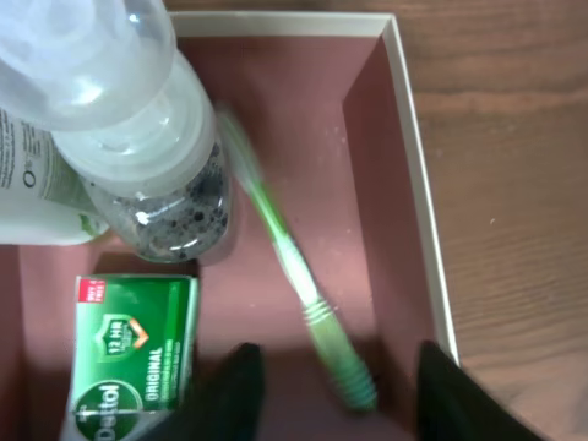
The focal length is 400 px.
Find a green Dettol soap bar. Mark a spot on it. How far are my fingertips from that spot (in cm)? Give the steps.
Where the fingertips would meet: at (325, 362), depth ≈ 9.5 cm
Green Dettol soap bar: at (136, 311), depth ≈ 18.5 cm
Ahead = object depth − fingertip depth = 18.5 − 9.5 = 9.0 cm
Right of the fingertips ≈ -8.9 cm
Down from the fingertips ≈ 0.9 cm
Distance = √(ahead² + right² + down²) = √(9.0² + (-8.9)² + 0.9²) = 12.7 cm
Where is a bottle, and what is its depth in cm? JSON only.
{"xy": [76, 61], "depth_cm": 6.9}
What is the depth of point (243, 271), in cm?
22.6
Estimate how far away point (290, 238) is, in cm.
23.4
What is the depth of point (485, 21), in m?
0.285
